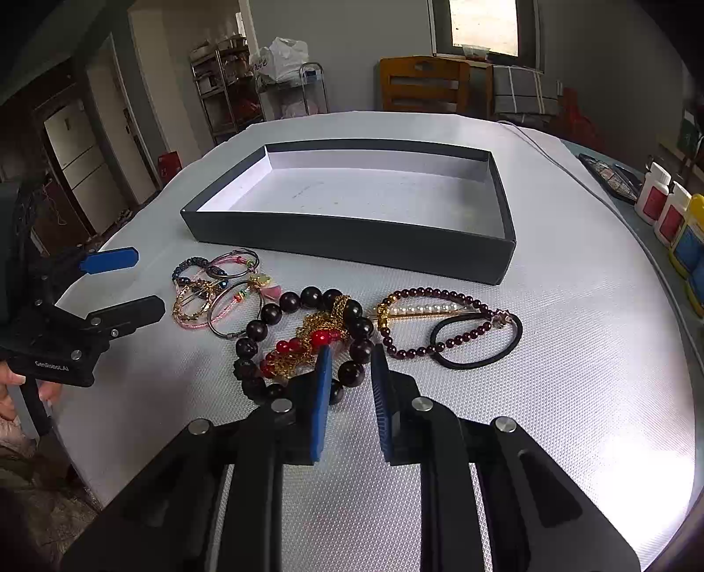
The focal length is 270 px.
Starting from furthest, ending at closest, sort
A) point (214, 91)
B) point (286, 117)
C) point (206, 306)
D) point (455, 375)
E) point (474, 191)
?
point (214, 91) > point (286, 117) > point (474, 191) > point (206, 306) > point (455, 375)

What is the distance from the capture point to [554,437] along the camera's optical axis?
10.0 cm

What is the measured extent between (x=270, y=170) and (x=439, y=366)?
0.340m

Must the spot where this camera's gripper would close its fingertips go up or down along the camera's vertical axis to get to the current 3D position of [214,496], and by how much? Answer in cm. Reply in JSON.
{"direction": "down", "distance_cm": 1.7}

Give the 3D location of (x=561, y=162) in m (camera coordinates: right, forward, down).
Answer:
(0.365, 0.318, -0.217)

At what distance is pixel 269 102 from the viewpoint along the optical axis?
1.219 meters

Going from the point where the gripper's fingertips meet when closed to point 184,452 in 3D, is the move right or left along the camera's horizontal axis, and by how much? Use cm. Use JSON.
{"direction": "left", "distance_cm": 4.6}

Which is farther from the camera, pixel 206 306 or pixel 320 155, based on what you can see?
pixel 320 155

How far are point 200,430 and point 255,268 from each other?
0.539ft

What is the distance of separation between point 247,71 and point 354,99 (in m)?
1.657

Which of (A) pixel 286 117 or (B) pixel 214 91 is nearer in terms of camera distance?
(A) pixel 286 117

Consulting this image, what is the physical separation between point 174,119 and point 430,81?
2.084 meters

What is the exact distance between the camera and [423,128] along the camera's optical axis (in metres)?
0.428

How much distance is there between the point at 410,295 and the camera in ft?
0.576

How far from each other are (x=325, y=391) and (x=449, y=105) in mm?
1293

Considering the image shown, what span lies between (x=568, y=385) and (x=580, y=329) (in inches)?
1.87

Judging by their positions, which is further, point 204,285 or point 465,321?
point 204,285

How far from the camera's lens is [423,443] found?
0.066m

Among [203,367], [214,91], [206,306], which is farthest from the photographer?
[214,91]

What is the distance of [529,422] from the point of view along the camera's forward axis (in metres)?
0.111

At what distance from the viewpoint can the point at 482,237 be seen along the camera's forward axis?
0.149 m

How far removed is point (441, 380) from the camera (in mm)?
138

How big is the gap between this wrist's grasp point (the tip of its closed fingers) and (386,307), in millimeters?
47

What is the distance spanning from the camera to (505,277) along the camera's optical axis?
0.179 metres

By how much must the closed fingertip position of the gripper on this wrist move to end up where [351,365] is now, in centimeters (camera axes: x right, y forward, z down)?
(0.0, 0.8, 0.4)

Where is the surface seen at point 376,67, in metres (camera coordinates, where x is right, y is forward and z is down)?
(0.133, 0.971, -1.053)

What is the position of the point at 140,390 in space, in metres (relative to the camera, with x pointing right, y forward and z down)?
(-0.157, 0.148, 0.076)
